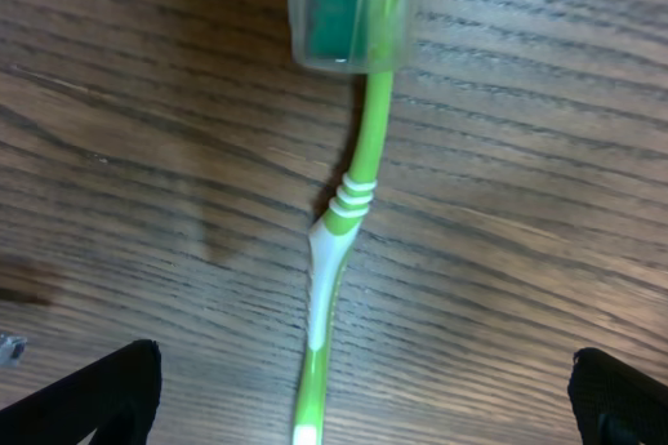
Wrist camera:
the green toothbrush seen at (x=357, y=10) depth value:
79 millimeters
sideways alignment to the green toothbrush seen at (x=357, y=10):
1 millimeter to the left
TCP vertical move in camera frame for the green toothbrush seen at (x=357, y=10):
up
